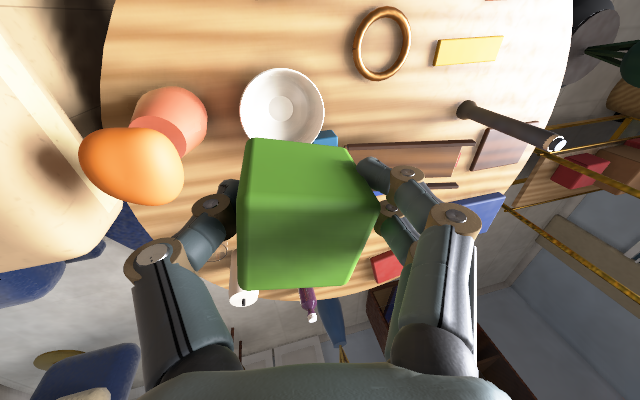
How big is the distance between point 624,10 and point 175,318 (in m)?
2.513

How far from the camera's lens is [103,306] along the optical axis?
170.3 centimetres

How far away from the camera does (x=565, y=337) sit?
2754 mm

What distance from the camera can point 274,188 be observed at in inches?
3.25

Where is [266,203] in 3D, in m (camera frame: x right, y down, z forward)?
(-0.018, 0.001, 0.078)

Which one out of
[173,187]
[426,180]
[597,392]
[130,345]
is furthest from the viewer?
[597,392]

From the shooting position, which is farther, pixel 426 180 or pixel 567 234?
pixel 567 234

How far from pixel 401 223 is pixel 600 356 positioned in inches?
163.16

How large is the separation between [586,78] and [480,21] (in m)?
1.948

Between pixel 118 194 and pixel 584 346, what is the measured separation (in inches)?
168.85

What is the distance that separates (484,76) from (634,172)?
1.646 metres

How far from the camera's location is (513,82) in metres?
0.546

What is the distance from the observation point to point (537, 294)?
2.983 metres

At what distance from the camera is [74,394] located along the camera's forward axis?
136.9 cm

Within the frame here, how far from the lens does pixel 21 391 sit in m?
2.061

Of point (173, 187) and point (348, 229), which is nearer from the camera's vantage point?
point (348, 229)

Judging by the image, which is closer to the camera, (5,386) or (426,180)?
(426,180)

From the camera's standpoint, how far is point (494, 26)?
459 millimetres

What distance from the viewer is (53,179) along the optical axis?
0.248 meters

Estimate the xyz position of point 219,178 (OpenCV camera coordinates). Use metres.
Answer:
(-0.221, -0.047, 0.504)

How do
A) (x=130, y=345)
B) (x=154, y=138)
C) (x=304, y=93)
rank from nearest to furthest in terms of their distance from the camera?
1. (x=154, y=138)
2. (x=304, y=93)
3. (x=130, y=345)

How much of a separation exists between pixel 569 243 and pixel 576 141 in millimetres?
1235

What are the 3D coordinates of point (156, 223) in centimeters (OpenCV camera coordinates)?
(-37.8, 5.4, 53.1)
